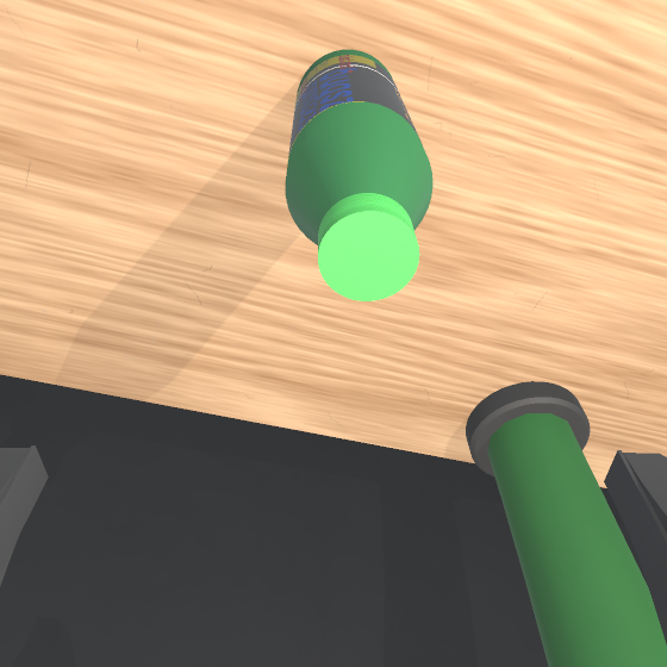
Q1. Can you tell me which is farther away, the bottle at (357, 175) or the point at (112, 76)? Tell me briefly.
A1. The point at (112, 76), by depth.

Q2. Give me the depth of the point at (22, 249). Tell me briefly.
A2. Maybe 0.354 metres.

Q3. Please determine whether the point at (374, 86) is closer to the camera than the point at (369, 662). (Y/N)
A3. Y

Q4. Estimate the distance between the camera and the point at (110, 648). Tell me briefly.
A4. Approximately 0.395 metres.

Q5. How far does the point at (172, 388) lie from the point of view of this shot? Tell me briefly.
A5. 0.422 metres.

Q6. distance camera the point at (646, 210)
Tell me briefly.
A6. 0.346 metres, roughly.

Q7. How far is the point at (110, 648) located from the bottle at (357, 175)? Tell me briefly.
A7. Somewhere around 0.377 metres.

